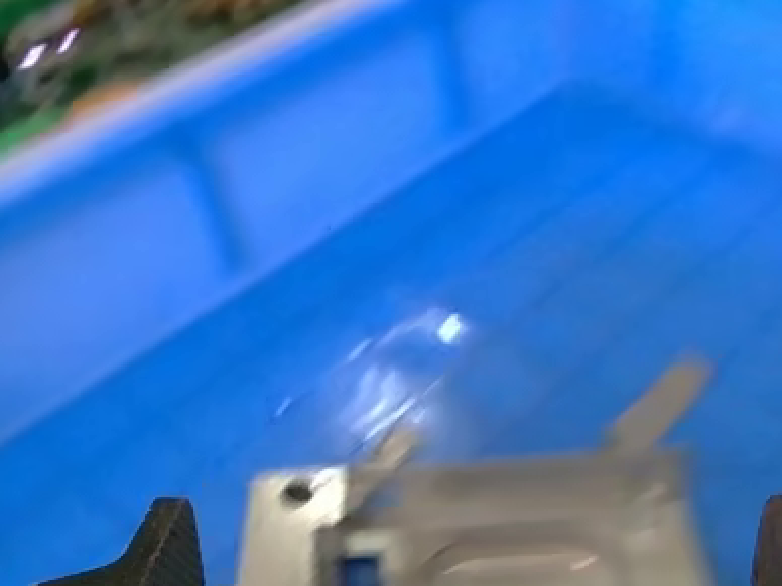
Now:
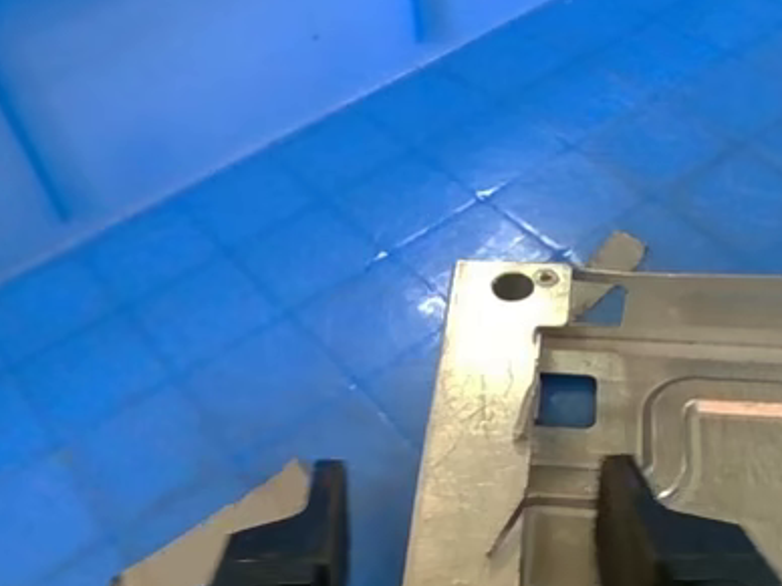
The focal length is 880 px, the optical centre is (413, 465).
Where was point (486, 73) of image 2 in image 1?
[301, 287]
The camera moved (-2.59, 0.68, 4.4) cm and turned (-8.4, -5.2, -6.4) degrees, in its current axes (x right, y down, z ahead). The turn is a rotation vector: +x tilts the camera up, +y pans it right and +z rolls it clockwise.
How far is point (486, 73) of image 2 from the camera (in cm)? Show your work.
Match in image 1: (301, 287)
Lens distortion: small
Corrected for the turn = (301, 287) rotated by (8.4, 5.2, 6.4) degrees = (407, 142)
Shift in x = 407 - 486 = -79 px
Pixels from centre = 407 - 413 = -6 px
Depth = (focal length * move right - pixels from centre * move ahead) / shift = (880 * (-2.59) - (-6) * 4.4) / (-79) = (-2279.2 - (-26.4)) / (-79) = -2252.8 / (-79) = 28.5 cm
